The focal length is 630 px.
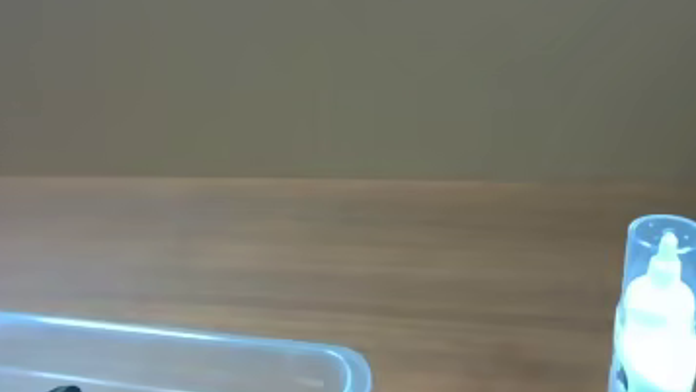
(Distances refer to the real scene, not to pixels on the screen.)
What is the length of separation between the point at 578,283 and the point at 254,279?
0.809ft

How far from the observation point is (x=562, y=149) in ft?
1.917

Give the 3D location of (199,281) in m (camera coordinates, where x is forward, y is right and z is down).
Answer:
(0.515, -0.115, 0.068)

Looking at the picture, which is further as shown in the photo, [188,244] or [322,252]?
[188,244]

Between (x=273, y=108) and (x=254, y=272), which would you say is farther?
(x=273, y=108)

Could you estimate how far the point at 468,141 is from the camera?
608 mm

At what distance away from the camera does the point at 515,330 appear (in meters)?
0.404

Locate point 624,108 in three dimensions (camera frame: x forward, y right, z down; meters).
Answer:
(0.551, 0.252, -0.080)

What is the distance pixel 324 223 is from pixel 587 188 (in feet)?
0.816

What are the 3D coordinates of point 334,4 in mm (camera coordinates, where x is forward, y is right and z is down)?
(584, -11, -176)

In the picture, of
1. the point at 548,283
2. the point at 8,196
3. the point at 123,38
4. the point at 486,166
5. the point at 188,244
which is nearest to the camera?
the point at 548,283

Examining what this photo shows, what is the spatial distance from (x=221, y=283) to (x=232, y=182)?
0.668 ft

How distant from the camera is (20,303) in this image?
52.1 cm

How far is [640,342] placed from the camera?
0.230m

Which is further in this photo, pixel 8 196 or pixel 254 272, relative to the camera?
pixel 8 196

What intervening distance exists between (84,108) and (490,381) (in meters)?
0.545

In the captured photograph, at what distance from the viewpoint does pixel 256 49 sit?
0.626 m

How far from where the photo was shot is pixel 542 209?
55.0 centimetres

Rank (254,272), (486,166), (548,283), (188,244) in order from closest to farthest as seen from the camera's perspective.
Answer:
(548,283) < (254,272) < (188,244) < (486,166)

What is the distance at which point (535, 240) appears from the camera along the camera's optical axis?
0.505 m

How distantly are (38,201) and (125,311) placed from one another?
0.291m

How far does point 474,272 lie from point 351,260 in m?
0.101

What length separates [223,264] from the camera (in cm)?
53.6
